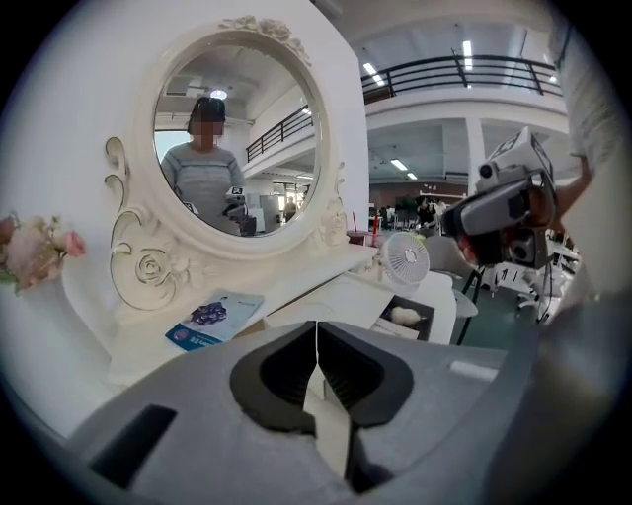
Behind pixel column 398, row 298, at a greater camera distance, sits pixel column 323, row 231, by 20.2cm.
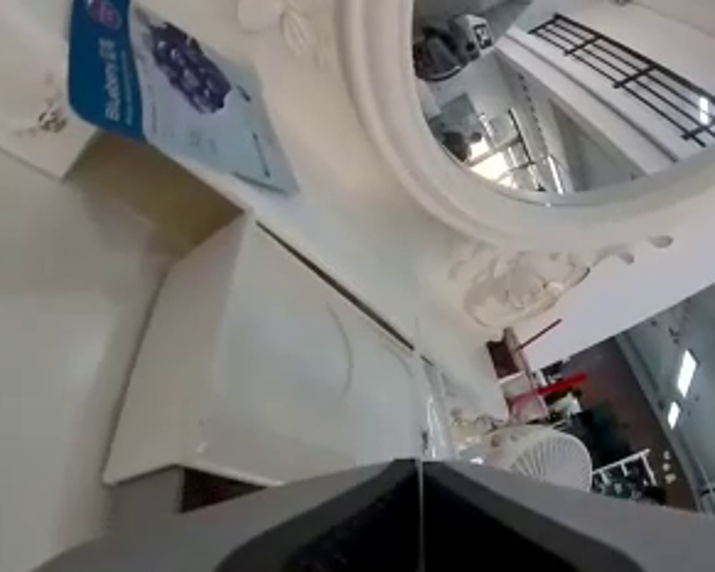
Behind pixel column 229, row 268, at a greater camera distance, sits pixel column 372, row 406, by 6.3cm.
